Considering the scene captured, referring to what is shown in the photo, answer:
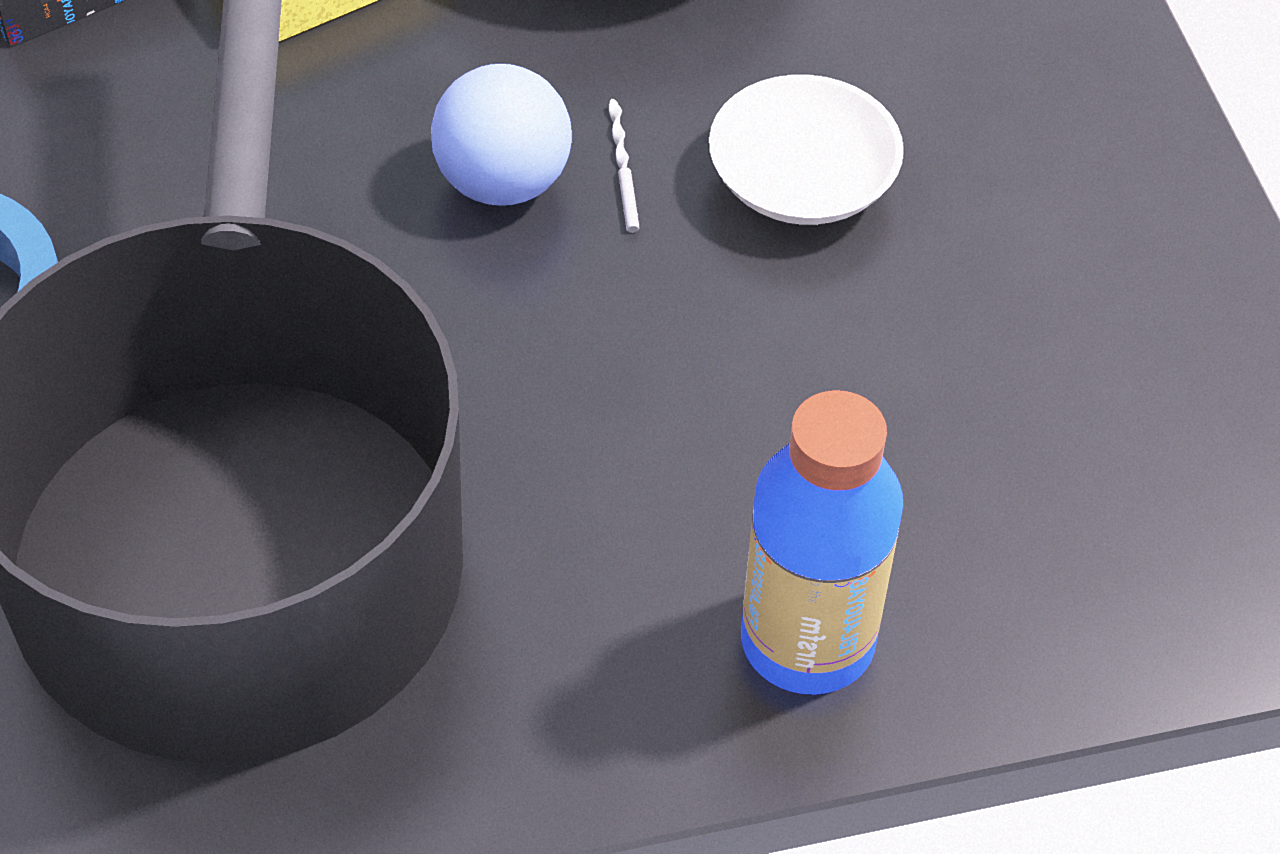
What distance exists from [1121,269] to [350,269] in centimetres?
32.0

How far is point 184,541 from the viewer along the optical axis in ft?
2.81

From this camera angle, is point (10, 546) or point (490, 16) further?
point (490, 16)

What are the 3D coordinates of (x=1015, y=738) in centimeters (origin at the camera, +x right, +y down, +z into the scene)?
(13.1, 10.9, 81.9)

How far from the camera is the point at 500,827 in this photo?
0.80 metres

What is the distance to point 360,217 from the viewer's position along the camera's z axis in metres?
0.95

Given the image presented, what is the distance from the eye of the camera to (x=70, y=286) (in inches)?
32.37

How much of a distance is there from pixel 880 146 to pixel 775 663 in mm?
252

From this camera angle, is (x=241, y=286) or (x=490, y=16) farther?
(x=490, y=16)

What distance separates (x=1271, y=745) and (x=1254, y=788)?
41.29 inches

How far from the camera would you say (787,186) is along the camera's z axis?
96.4 cm

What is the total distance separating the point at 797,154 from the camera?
38.39 inches

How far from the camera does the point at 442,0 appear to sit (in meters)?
1.03

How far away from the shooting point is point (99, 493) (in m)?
0.87

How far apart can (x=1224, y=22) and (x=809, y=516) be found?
5.745ft

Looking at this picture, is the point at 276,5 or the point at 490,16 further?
the point at 490,16

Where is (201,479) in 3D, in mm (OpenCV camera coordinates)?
(-164, 20, 872)
